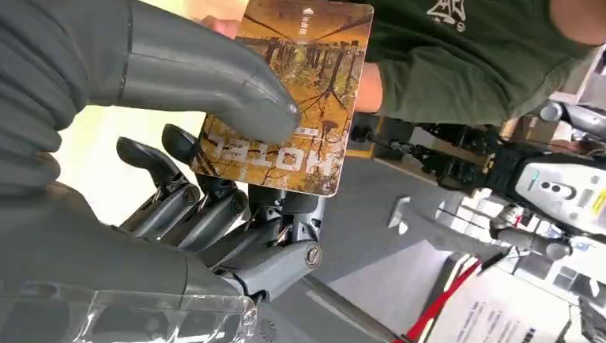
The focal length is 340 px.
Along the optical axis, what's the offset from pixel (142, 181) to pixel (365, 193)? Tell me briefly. Pixel (365, 193) is more remote from the camera than pixel (142, 181) by 2304 mm.
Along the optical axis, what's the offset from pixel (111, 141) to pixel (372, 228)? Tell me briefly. Pixel (372, 228) is more remote from the camera than pixel (111, 141) by 2677 mm.
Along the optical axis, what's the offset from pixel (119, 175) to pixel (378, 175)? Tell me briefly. Pixel (378, 175) is more remote from the camera than pixel (119, 175) by 2377 mm.
